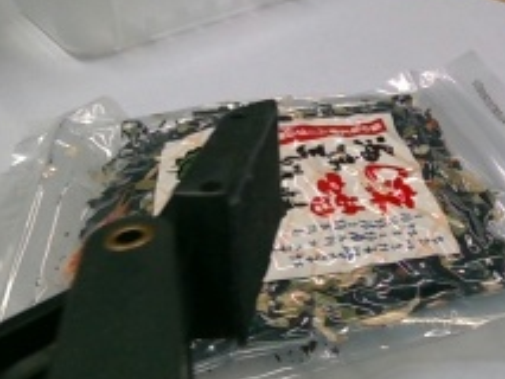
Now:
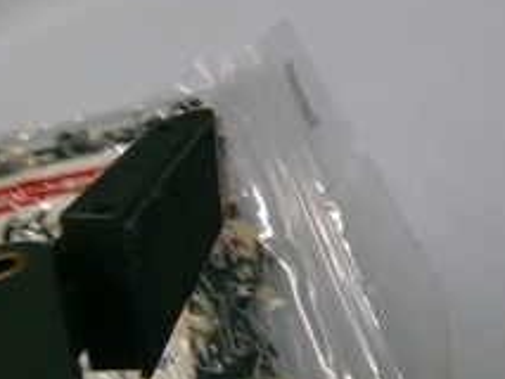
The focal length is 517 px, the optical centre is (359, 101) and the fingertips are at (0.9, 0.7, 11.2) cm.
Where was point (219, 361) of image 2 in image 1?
[475, 245]
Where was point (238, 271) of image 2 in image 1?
[471, 198]
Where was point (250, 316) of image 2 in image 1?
[488, 224]
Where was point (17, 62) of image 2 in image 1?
[250, 60]
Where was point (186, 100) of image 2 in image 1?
[402, 96]
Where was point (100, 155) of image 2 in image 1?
[348, 118]
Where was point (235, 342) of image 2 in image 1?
[485, 236]
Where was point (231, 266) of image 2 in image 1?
[469, 192]
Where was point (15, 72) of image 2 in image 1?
[249, 66]
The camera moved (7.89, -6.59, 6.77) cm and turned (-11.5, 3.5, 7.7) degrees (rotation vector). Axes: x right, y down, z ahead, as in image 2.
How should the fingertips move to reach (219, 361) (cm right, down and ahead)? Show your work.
In image 1: (475, 245)
Lens distortion: small
Corrected for the turn = (475, 245) rotated by (11.5, -3.5, -7.7) degrees = (450, 123)
Shift in y = 123 - 361 = -238 px
Pixels from centre = 123 - 101 = 22 px
Depth = (focal length * move down - pixels from centre * move ahead) / shift = (517 * (-6.59) - 22 * 6.77) / (-238) = (-3407.03 - 148.94) / (-238) = -3555.97 / (-238) = 14.9 cm
Right of the camera = (x - centre x) * depth / focal length = (219 - 359) * 14.9 / 517 = -4.0 cm
Down from the camera = (y - centre y) * depth / focal length = (361 - 101) * 14.9 / 517 = 7.5 cm
Offset = (right, down, depth) - fingertips = (-4.0, 7.5, 14.9) - (0.9, 0.7, 11.2) = (-4.9, 6.8, 3.7) cm
Between the fingers? no
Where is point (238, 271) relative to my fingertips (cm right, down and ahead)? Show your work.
In image 1: (471, 198)
Lens distortion: small
Corrected for the turn = (471, 198) rotated by (11.5, -3.5, -7.7) degrees = (442, 80)
Shift in x = 442 - 238 = 204 px
Pixels from centre = 442 - 359 = 83 px
Depth = (focal length * move right - pixels from centre * move ahead) / shift = (517 * 7.89 - 83 * 6.77) / 204 = (4079.13 - 561.91) / 204 = 3517.22 / 204 = 17.2 cm
Right of the camera = (x - centre x) * depth / focal length = (238 - 359) * 17.2 / 517 = -4.0 cm
Down from the camera = (y - centre y) * depth / focal length = (271 - 101) * 17.2 / 517 = 5.7 cm
Offset = (right, down, depth) - fingertips = (-4.0, 5.7, 17.2) - (0.9, 0.7, 11.2) = (-4.9, 5.0, 6.0) cm
Between the fingers? no
